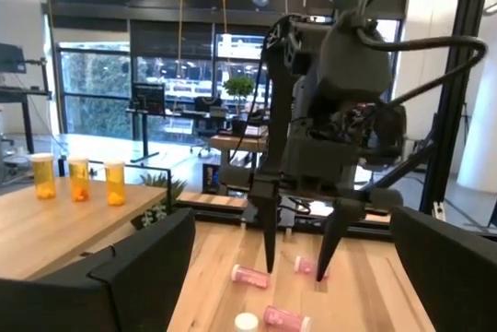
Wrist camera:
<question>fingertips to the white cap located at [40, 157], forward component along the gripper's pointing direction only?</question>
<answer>around 11.3 inches</answer>
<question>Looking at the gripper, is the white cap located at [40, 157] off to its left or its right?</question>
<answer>left</answer>
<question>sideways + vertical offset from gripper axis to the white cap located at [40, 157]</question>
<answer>left: 12.6 inches, down: 2.7 inches</answer>
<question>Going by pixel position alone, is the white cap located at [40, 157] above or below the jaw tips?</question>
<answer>above</answer>
